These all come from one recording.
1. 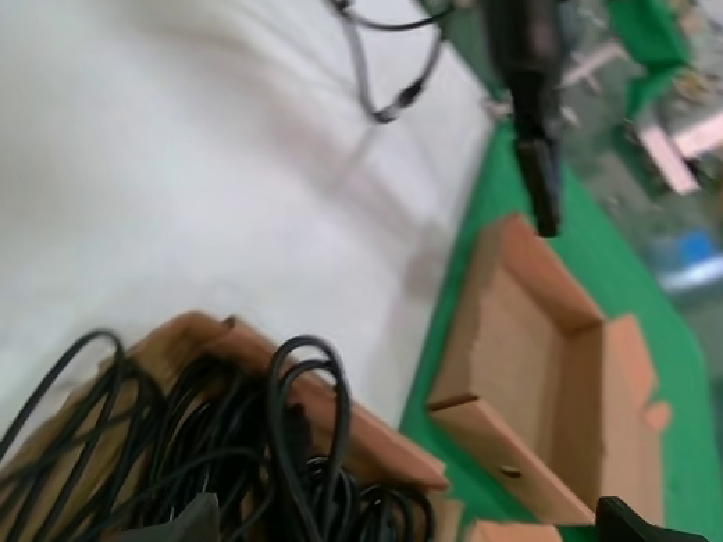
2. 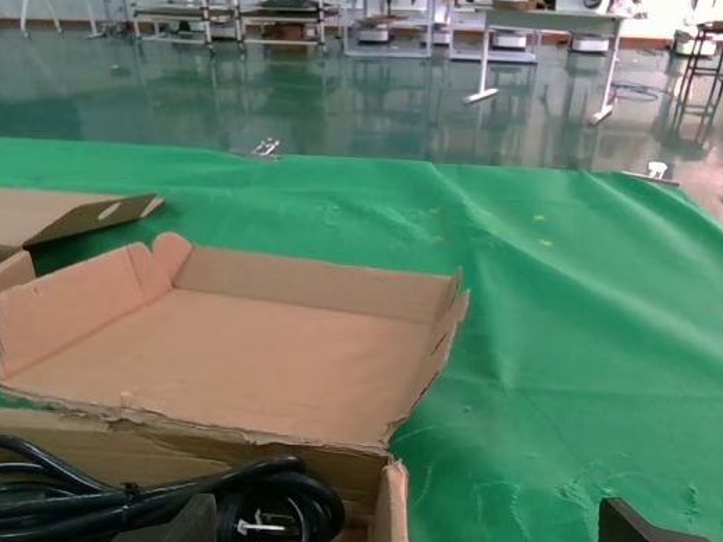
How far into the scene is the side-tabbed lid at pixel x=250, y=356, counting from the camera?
Roughly 0.363 m.
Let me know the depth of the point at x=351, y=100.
3.464 m.
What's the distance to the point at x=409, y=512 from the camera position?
It's 0.277 m away.
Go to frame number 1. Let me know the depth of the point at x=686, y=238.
4.159 m.
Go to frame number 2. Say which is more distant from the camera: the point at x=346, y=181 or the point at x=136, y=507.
The point at x=346, y=181 is more distant.
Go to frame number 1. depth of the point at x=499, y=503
Close to 0.442 m.
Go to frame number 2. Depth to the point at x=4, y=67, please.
4.215 m from the camera.
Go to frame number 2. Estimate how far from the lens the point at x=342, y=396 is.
That's 0.319 m.
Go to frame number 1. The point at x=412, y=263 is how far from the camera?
I'd say 0.524 m.
